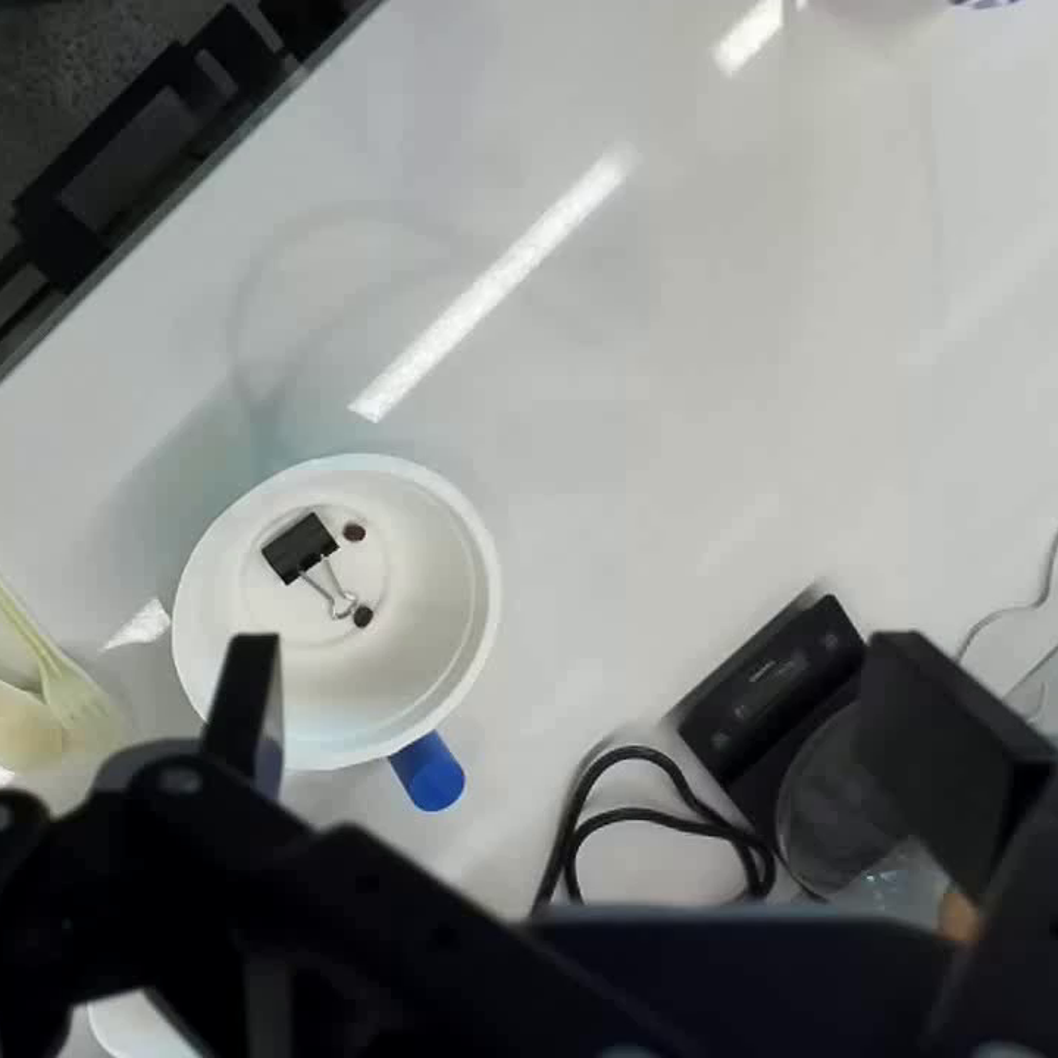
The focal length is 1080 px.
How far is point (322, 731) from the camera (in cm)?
51.9
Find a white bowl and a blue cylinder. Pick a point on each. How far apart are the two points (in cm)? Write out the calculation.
White bowl: at (426, 648), depth: about 53.7 cm
Blue cylinder: at (426, 772), depth: about 52.2 cm
Offset across the image: about 5.8 cm
Depth offset = 53.7 - 52.2 = 1.5 cm
Distance = sqrt(offset across the image^2 + depth offset^2) = sqrt(5.8^2 + 1.5^2) = 6.0 cm
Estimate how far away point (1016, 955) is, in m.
0.082
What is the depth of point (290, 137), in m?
0.463
